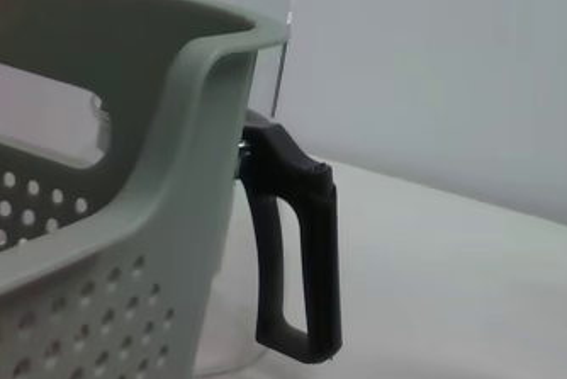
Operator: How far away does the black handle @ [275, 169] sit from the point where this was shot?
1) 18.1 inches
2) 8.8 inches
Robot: 1) 18.1 inches
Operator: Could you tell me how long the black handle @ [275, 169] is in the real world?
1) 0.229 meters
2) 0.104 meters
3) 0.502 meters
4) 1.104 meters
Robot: 2) 0.104 meters
